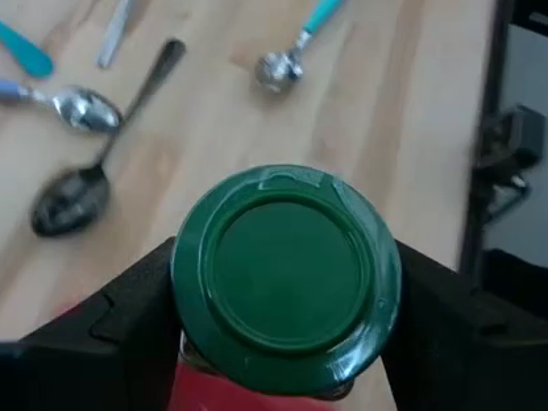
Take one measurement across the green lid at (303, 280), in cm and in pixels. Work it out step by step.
True size ≈ 4.3 cm
Edges: (173, 280), (399, 280)
Size in pixels = 399 - 173 = 226 px
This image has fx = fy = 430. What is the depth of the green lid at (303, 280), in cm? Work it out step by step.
Distance from the camera = focal length · true size / size in pixels = 430 · 4.3 / 226 = 8.2 cm
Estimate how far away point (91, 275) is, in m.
0.29
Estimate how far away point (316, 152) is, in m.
0.35
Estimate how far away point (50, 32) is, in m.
0.37
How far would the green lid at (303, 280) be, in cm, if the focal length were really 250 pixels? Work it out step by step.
Distance from the camera = focal length · true size / size in pixels = 250 · 4.3 / 226 = 4.8 cm
